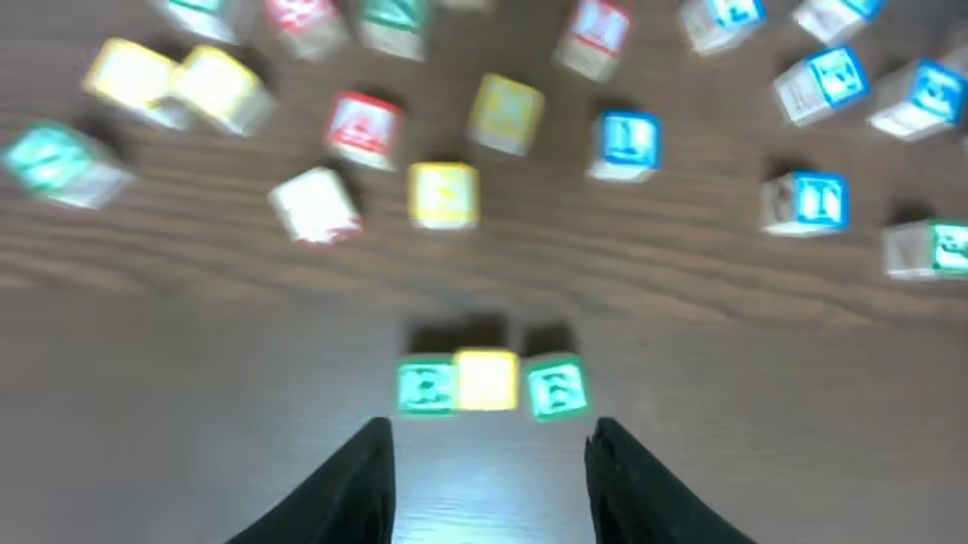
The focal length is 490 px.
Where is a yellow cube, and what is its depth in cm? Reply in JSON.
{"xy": [486, 364], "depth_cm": 25.8}
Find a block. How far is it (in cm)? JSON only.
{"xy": [505, 115], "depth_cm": 26.8}
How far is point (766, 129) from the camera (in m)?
0.313
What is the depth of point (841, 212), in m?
0.281
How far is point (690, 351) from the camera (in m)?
0.299
